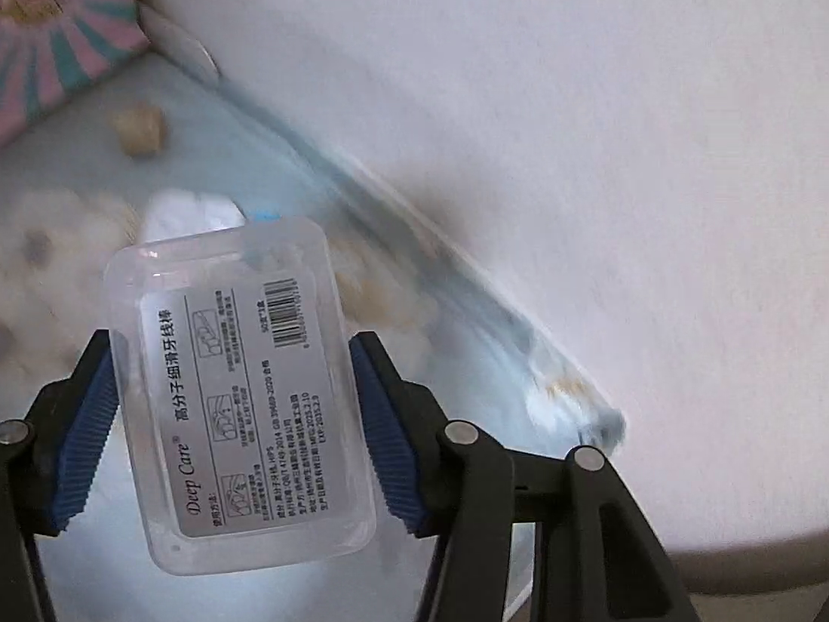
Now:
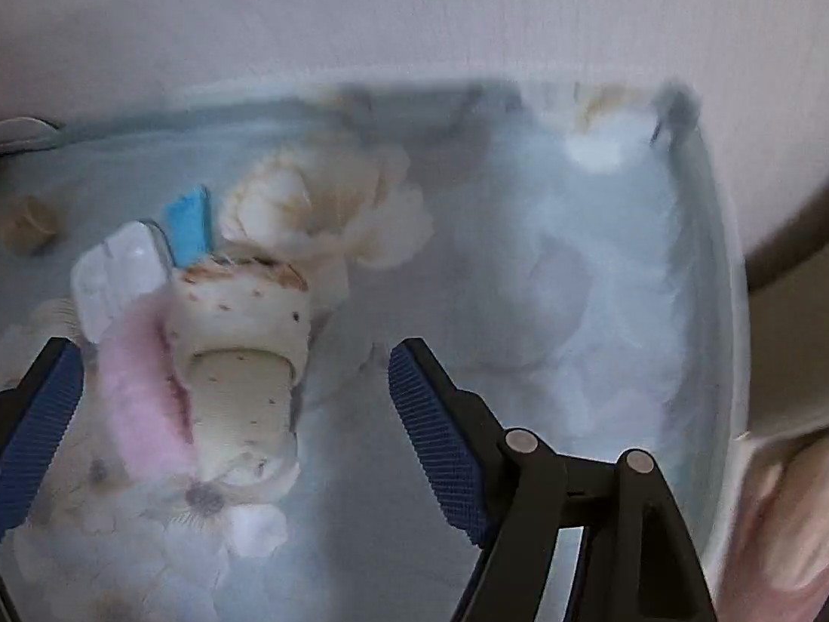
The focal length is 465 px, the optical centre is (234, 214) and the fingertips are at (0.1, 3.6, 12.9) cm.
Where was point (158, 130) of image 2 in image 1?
[292, 149]
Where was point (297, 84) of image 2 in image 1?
[416, 219]
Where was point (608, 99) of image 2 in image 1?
[572, 388]
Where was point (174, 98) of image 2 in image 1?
[330, 148]
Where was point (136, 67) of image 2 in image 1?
[318, 101]
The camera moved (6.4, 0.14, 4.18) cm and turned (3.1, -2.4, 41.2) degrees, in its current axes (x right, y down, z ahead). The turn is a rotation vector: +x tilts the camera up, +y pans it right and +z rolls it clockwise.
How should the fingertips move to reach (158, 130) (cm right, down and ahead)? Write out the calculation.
In image 1: (292, 149)
Lens distortion: small
Without the rotation = (292, 149) rotated by (-3.1, 2.4, -41.2) degrees = (261, 144)
Shift in x = 261 - 158 = 103 px
Pixels from centre = 261 - 234 = 27 px
Depth = (focal length * move right - pixels from centre * move ahead) / shift = (465 * 6.4 - 27 * 4.18) / 103 = (2976 - 112.86) / 103 = 2863.14 / 103 = 27.8 cm
Right of the camera = (x - centre x) * depth / focal length = (158 - 234) * 27.8 / 465 = -4.5 cm
Down from the camera = (y - centre y) * depth / focal length = (130 - 214) * 27.8 / 465 = -5.0 cm
From the fingertips = (right, down, depth) - fingertips = (-4.5, -5.0, 27.8) - (0.1, 3.6, 12.9) = (-4.6, -8.6, 14.9) cm
Between the fingers? no
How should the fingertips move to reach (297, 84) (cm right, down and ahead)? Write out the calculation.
In image 1: (416, 219)
Lens distortion: small
Without the rotation = (416, 219) rotated by (-3.1, 2.4, -41.2) degrees = (402, 113)
Shift in x = 402 - 297 = 105 px
Pixels from centre = 402 - 234 = 168 px
Depth = (focal length * move right - pixels from centre * move ahead) / shift = (465 * 6.4 - 168 * 4.18) / 105 = (2976 - 702.24) / 105 = 2273.76 / 105 = 21.7 cm
Right of the camera: about 3.1 cm
Down from the camera: about -6.3 cm
From the fingertips = (right, down, depth) - fingertips = (3.1, -6.3, 21.7) - (0.1, 3.6, 12.9) = (3.0, -9.9, 8.8) cm
Between the fingers? no
